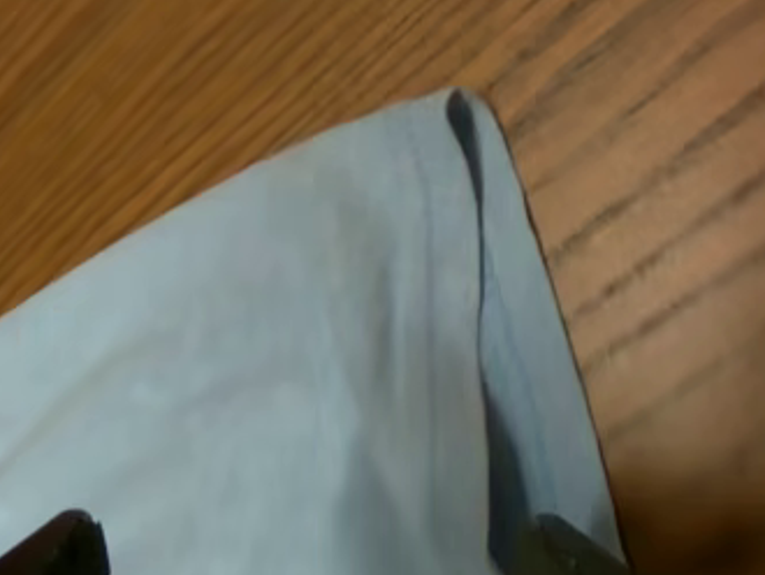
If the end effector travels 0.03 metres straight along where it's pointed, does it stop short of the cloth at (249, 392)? Yep.
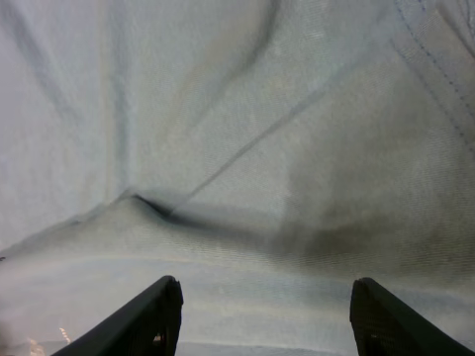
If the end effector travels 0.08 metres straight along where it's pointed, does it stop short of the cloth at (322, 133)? Nope.
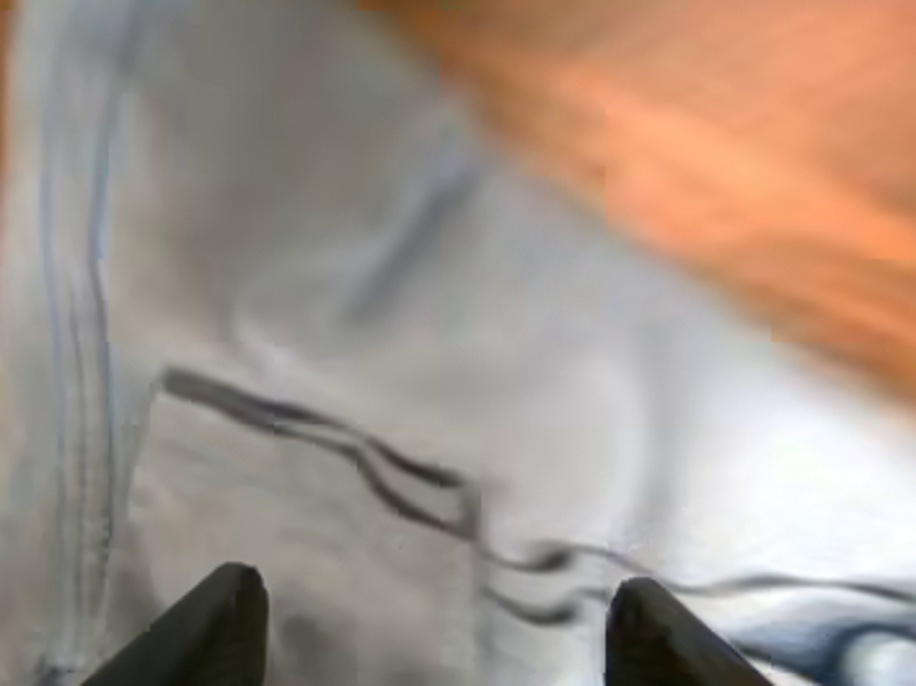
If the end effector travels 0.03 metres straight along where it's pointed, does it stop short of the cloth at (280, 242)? Yep.
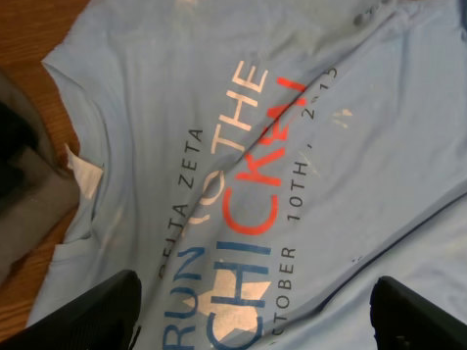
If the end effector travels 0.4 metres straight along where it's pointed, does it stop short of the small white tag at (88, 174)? Nope.
